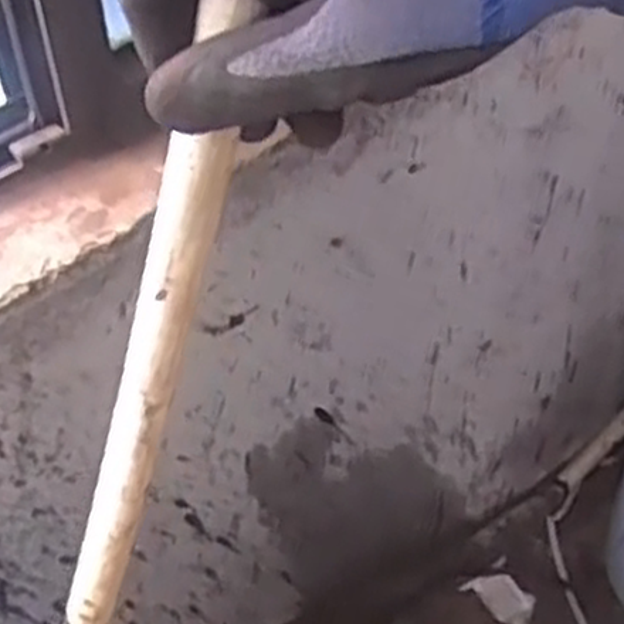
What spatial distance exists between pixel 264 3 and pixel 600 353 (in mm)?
1317

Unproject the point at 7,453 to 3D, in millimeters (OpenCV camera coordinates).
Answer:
(-219, 102, 798)

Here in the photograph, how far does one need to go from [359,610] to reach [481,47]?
124.0cm

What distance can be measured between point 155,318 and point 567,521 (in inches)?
53.13

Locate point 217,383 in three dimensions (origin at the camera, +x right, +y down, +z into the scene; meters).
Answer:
(-0.080, 0.061, 0.939)

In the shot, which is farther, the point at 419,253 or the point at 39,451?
the point at 419,253

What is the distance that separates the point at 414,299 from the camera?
111.1 centimetres

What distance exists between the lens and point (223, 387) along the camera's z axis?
95.1 cm

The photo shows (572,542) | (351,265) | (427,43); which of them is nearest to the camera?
(427,43)

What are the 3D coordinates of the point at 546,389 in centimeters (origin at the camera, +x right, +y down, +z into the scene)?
(32.2, 10.6, 149.3)

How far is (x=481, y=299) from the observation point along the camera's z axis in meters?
1.226

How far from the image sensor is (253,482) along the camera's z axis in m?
1.084

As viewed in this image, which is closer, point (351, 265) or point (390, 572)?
point (351, 265)

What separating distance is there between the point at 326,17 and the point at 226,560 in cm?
90.6

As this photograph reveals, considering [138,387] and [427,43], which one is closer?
[427,43]

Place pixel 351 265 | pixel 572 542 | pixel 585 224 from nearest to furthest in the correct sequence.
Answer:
pixel 351 265 < pixel 585 224 < pixel 572 542

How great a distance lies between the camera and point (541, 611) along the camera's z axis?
5.069 feet

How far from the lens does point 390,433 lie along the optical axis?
1.244 m

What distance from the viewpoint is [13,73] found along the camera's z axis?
77.5 centimetres

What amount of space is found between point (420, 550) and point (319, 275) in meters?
0.665

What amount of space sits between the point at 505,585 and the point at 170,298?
1293mm

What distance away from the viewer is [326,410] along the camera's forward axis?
1105 mm

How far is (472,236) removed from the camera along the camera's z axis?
1.128 meters
